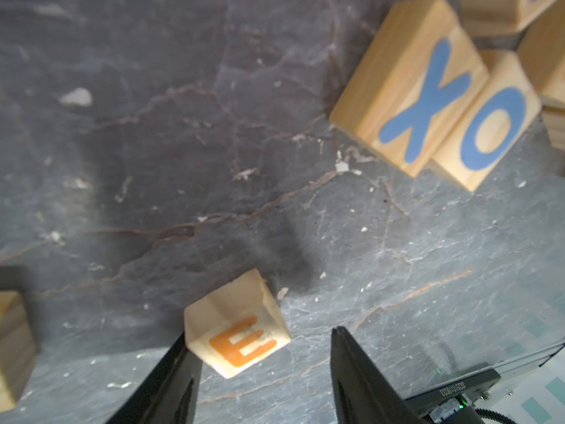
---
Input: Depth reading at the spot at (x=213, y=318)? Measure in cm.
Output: The spot at (x=213, y=318) sits about 7.9 centimetres away.
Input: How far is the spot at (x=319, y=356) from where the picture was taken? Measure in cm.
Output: 14.2 centimetres.
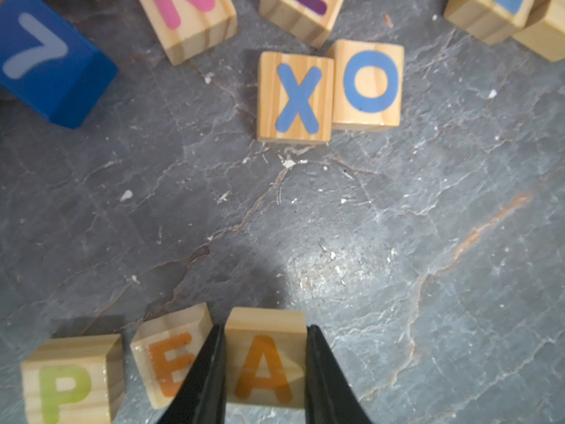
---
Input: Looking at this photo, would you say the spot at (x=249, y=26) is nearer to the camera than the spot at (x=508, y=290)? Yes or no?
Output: yes
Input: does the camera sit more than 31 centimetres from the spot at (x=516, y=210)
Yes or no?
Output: no
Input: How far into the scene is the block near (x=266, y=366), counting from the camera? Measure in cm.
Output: Somewhere near 8.6 centimetres.
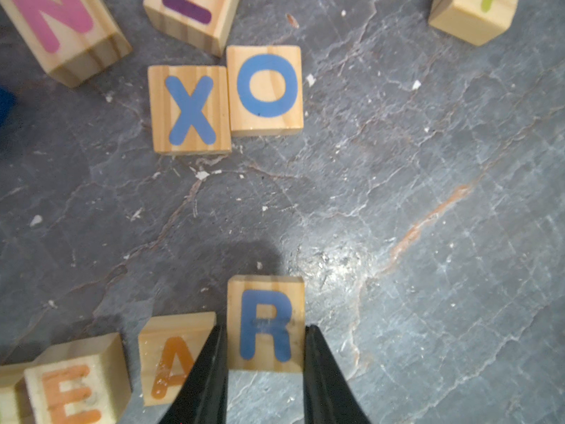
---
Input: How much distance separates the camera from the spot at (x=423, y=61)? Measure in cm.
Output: 12.0 centimetres.
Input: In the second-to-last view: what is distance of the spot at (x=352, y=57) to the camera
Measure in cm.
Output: Somewhere near 9.5 centimetres.
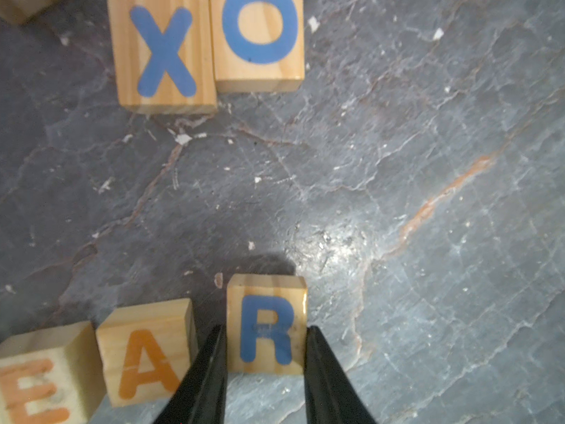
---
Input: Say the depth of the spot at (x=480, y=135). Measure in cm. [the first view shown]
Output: Somewhere near 7.6 centimetres.
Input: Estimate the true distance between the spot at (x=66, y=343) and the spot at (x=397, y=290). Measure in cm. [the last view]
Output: They're about 13.6 centimetres apart.
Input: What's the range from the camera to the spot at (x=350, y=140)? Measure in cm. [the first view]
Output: It's 7.7 centimetres away.
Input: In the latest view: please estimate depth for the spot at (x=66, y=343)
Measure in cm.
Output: Estimated at 7.8 centimetres.
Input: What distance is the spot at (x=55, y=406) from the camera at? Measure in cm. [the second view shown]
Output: It's roughly 8.6 centimetres from the lens.
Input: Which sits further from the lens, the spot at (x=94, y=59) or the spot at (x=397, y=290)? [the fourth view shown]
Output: The spot at (x=397, y=290) lies farther out.
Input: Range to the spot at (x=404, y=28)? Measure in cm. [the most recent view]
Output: It's roughly 9.8 centimetres from the lens.
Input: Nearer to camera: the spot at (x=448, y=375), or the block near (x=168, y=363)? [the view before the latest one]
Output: The block near (x=168, y=363).
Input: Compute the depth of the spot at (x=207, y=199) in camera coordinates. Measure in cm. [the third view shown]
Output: It's about 10.6 centimetres away.
